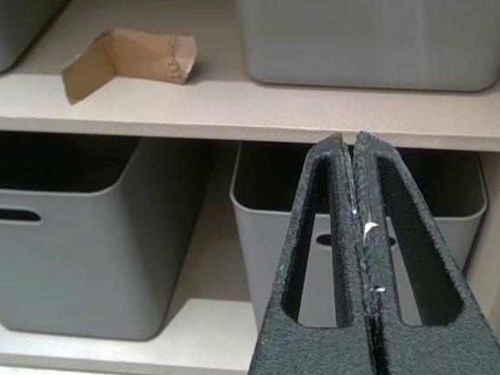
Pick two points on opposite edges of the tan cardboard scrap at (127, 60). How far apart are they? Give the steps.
Physical size ≈ 11.6 cm
Edges: (62, 72), (196, 48)
Size in the image = √((196 − 62)² + (72 − 48)²) = 136 px
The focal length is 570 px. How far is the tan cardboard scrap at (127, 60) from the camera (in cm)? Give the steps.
Distance from the camera = focal length × physical size / size in the image = 570 × 11.6 / 136 = 48.6 cm
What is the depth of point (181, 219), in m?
0.821
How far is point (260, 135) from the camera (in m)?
0.494
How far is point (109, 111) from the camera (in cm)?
50.5
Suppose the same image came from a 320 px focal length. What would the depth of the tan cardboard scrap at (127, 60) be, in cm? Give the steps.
Distance from the camera = focal length × physical size / size in the image = 320 × 11.6 / 136 = 27.3 cm
